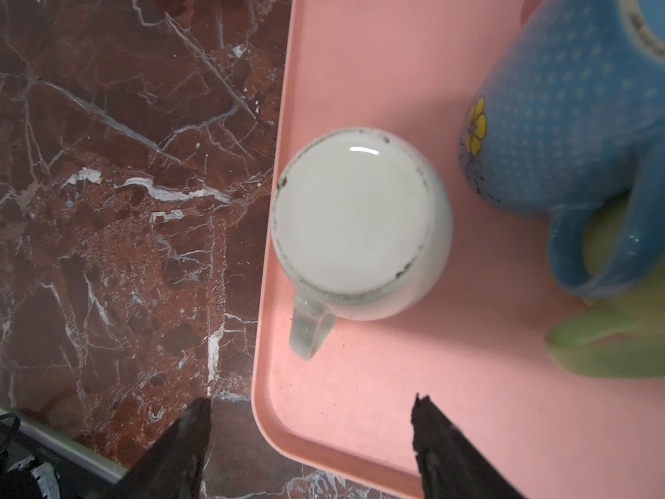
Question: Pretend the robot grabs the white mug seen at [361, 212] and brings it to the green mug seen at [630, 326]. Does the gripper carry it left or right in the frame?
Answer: right

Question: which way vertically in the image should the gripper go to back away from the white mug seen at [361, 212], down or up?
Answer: down

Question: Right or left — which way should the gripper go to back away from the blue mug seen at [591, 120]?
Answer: left

